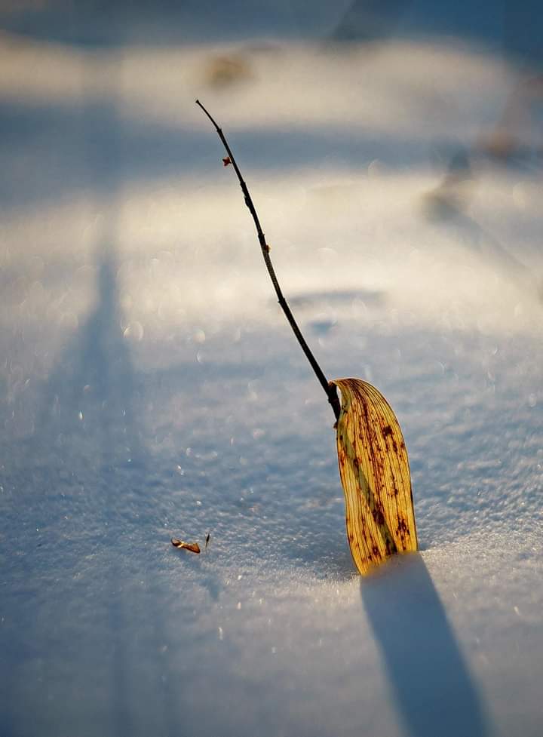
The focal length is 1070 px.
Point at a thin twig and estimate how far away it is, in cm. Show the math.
Location: (275, 283)
Opposite edges: (198, 99), (336, 419)
Size in pixels = √((336 - 198)² + (419 - 99)²) = 348 px
True size ≈ 11.1 cm
Distance from the camera = focal length × true size / size in pixels = 1070 × 11.1 / 348 = 34.1 cm
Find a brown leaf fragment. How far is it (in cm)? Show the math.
Location: (374, 477)
Opposite edges: (359, 379), (385, 560)
Size in pixels = √((385 - 359)² + (560 - 379)²) = 183 px
True size ≈ 6.0 cm
Distance from the camera = focal length × true size / size in pixels = 1070 × 6.0 / 183 = 35.1 cm
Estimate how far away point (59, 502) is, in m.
0.386
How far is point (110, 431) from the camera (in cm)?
42.2
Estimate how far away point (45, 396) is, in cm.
44.2
